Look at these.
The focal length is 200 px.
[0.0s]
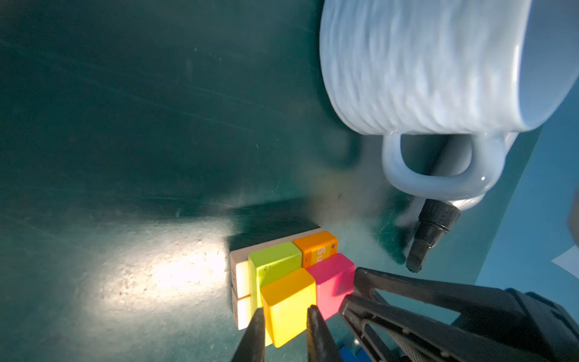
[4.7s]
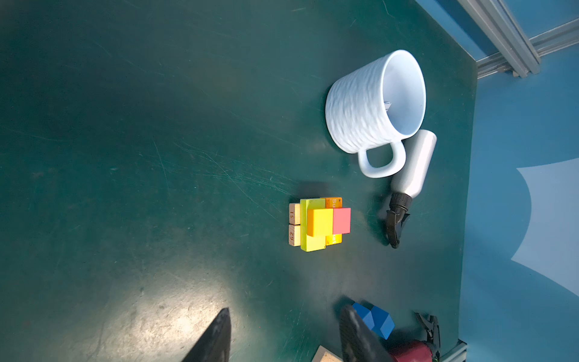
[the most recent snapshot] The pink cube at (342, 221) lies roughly 177 mm from the fingertips.
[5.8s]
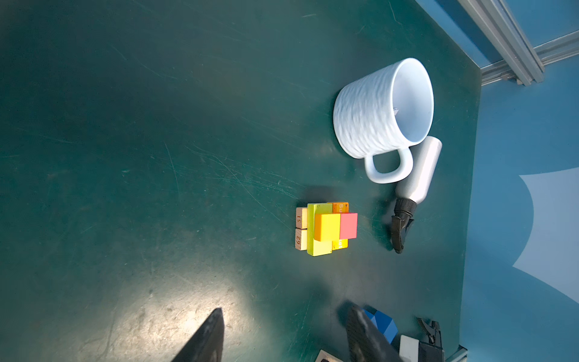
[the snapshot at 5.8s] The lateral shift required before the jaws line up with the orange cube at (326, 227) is 50 mm to the right.
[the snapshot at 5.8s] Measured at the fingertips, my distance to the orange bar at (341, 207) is 193 mm.
